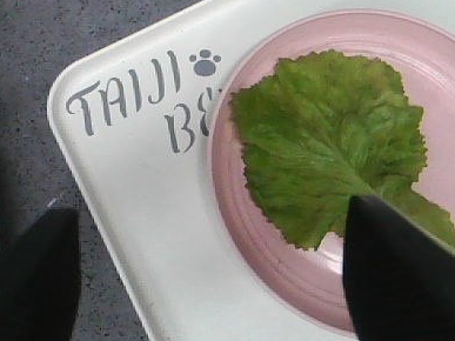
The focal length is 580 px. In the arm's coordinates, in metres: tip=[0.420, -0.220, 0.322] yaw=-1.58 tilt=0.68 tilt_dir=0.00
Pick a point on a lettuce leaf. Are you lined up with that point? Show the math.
Lettuce leaf: at (328, 125)
Spot straight below the gripper: (202, 261)
Offset right in the picture ≈ 0.078 m
Offset up in the picture ≈ 0.082 m
Picture right, in the arm's axes = (cos(yaw), sin(yaw)) = (cos(-1.58), sin(-1.58)) = (-0.009, -1.000)
Picture up, in the arm's axes = (-sin(yaw), cos(yaw)) = (1.000, -0.009)
Move = offset right × picture right + offset up × picture up = 0.078 × (-0.009, -1.000) + 0.082 × (1.000, -0.009) = (0.081, -0.079) m
Target = tip + move = (0.420, -0.220) + (0.081, -0.079) = (0.501, -0.299) m
Length of the move = √(0.081² + (-0.079)²) = 0.113 m
Lined up (within 0.02 m)? 0.113 ≥ 0.02, so no
